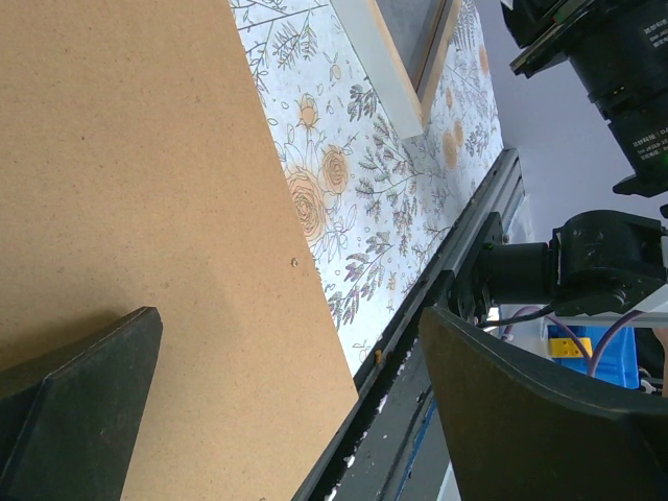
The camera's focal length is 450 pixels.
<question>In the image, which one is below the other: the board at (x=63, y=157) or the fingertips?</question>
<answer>The fingertips.</answer>
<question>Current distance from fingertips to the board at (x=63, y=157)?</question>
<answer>About 88 mm.</answer>
